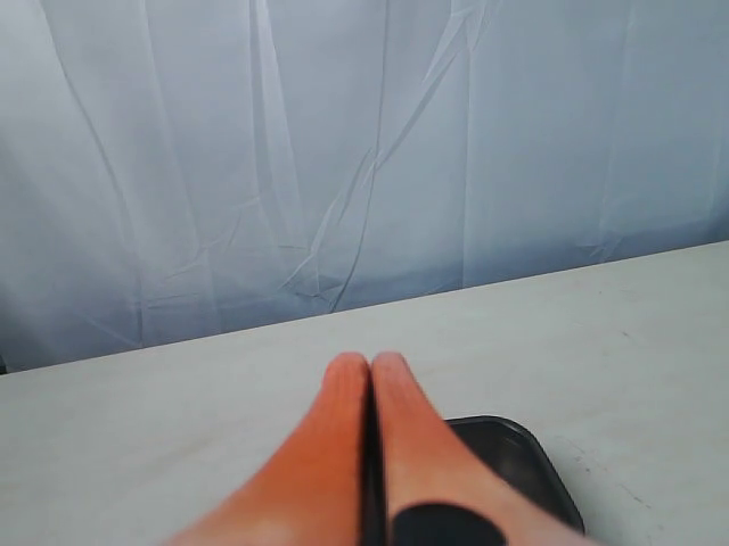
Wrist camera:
If I'm looking through this camera, how far away is the spot at (696,47)? (in meters) Return JSON.
Answer:
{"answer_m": 0.818}
Give the 3D distance separating the spot at (72,48) and the spot at (497,41). (in meters) Return JSON.
Answer:
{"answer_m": 0.515}
How far is the spot at (527,55) beyond the spot at (60,47) as seen from the camera? (in meters) Return JSON.
Answer:
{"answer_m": 0.133}
